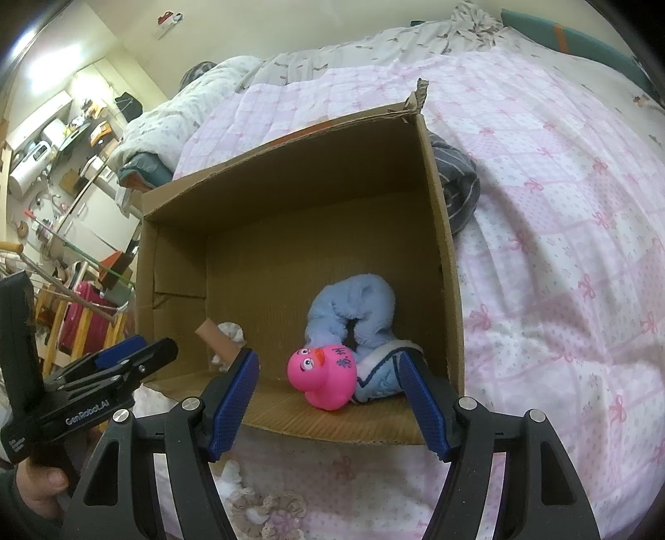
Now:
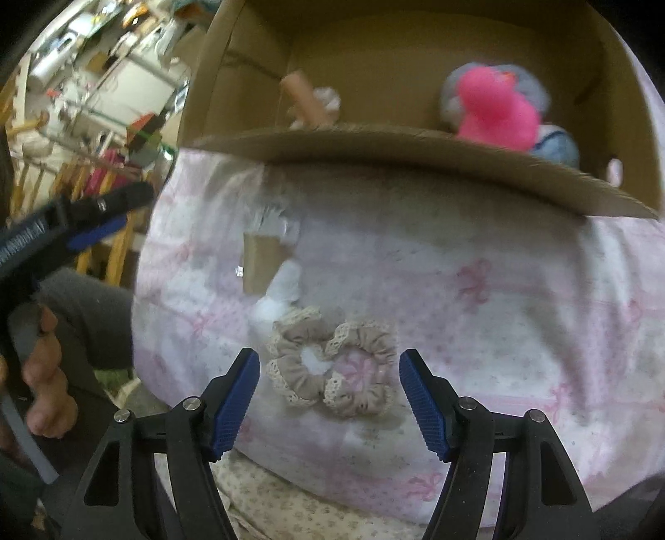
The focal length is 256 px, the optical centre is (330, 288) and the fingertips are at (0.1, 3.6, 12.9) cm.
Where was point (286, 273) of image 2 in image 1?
[228, 469]
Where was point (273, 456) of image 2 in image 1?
out of view
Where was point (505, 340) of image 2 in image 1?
[374, 499]
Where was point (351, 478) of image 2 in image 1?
out of view
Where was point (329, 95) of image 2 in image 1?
[234, 328]
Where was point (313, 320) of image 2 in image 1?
[249, 495]
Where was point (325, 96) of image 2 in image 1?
[231, 330]
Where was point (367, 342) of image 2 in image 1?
[284, 505]
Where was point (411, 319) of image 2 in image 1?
[310, 490]
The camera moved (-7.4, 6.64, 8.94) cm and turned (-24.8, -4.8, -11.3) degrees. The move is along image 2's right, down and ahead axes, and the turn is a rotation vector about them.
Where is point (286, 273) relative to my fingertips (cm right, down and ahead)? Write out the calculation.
In image 1: (228, 469)
Lens distortion: too large to triangulate
Depth ≈ 15.3 cm
Right of the camera = (x − centre x) × depth ÷ focal length = (286 − 330) × 15.3 ÷ 256 = -2.6 cm
Down from the camera = (y − centre y) × depth ÷ focal length = (273 − 288) × 15.3 ÷ 256 = -0.9 cm
Offset = (right, down, depth) − fingertips = (-2.6, -0.9, 15.3) − (0.1, 3.6, 12.9) = (-2.7, -4.5, 2.4) cm
Would closing now pinch that exact spot? no
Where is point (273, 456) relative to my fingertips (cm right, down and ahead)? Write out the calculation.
In image 1: out of view, so can't triangulate
Depth ≈ 14.9 cm
Right of the camera ≈ -4.0 cm
Down from the camera ≈ 11.9 cm
Offset = (right, down, depth) − fingertips = (-4.0, 11.9, 14.9) − (0.1, 3.6, 12.9) = (-4.1, 8.3, 2.0) cm
Would closing now pinch that exact spot? no
